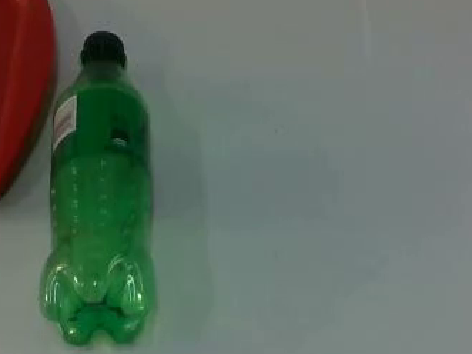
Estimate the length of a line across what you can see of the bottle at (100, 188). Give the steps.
Actual span ~ 5.7 cm
Edges: (50, 188), (150, 188)
Span in pixels = 150 - 50 = 100 px
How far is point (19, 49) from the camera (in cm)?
64.6
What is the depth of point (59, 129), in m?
0.523
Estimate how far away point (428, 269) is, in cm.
50.8
